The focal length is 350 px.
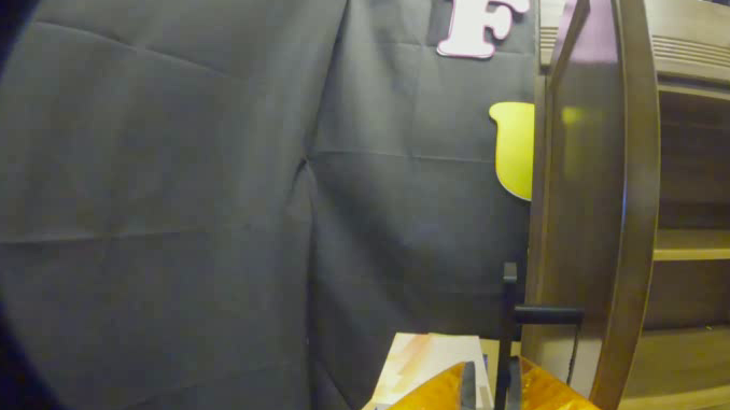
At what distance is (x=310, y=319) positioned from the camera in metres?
0.966

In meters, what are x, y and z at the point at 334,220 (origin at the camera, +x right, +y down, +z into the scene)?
(-0.089, 0.048, 0.980)

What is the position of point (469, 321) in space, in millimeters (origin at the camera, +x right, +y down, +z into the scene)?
(285, 391, 924)

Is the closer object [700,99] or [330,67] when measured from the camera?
[700,99]

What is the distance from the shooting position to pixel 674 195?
50.4cm

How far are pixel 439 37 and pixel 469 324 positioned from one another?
102.7 cm

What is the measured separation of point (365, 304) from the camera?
0.968m

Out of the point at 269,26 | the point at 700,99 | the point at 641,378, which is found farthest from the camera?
the point at 269,26

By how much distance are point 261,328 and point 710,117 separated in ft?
3.498

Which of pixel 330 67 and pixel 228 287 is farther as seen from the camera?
pixel 330 67

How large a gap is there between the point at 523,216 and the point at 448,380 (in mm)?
856

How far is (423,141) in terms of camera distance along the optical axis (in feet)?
3.120

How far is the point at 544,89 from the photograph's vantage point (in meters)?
0.341

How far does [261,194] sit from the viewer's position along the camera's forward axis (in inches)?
32.42

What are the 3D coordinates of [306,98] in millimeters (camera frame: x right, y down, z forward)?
(-186, -335, 946)

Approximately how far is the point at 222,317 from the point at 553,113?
775 mm

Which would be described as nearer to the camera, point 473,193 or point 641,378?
point 641,378

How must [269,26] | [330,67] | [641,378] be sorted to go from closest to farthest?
1. [641,378]
2. [269,26]
3. [330,67]

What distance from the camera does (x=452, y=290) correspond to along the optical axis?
3.046 feet

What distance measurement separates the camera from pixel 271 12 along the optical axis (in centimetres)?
83.1

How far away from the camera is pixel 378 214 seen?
0.963 meters

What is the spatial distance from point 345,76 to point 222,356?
0.931 metres

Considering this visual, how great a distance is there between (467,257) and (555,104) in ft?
2.261
